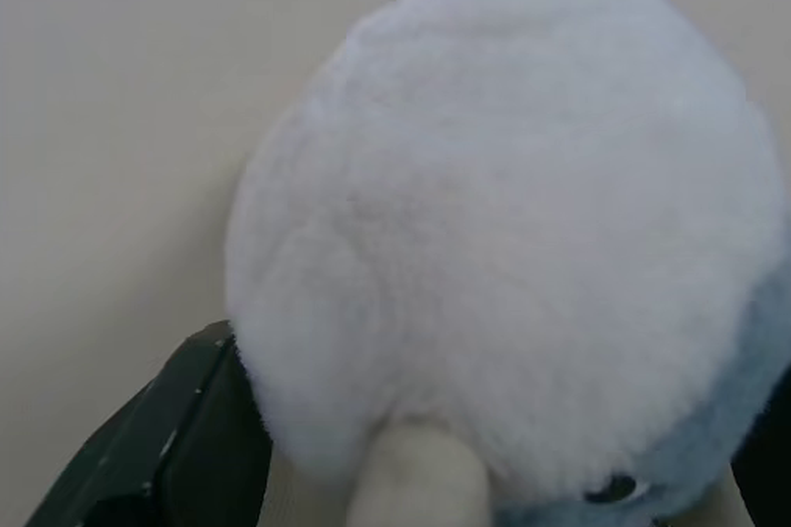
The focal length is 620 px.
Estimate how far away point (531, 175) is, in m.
0.066
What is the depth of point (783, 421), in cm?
7.5
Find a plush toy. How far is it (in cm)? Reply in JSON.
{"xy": [526, 231], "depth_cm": 6.3}
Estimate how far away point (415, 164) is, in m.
0.066
